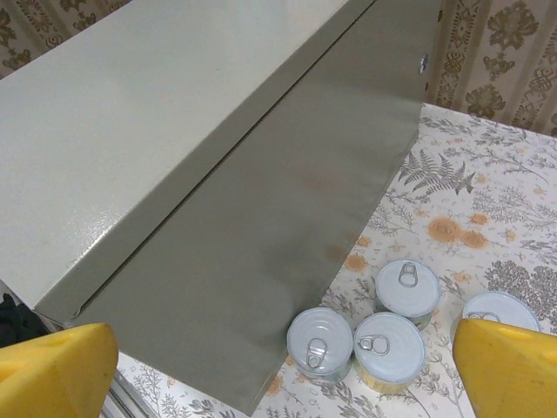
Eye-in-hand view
Let me know whether point <211, 15> is farther from the camera than 60 centimetres. (Y/N)
=> N
Let me know whether point <392, 106> is farther from the camera than 60 centimetres. (Y/N)
=> N
Let me know whether point <383, 213> is farther from the camera than 43 centimetres. (Y/N)
=> Y
Let me know whether point <419, 300> is farther from the camera than 80 centimetres. (Y/N)
=> N
Let me know whether point <533, 60> is farther from the camera than 40 centimetres. (Y/N)
=> Y
Let me know whether point <133, 143> is farther from the camera than 30 centimetres. (Y/N)
=> N
Let me know the depth of point <143, 22>. Tell me briefly.
=> Its depth is about 28 centimetres.
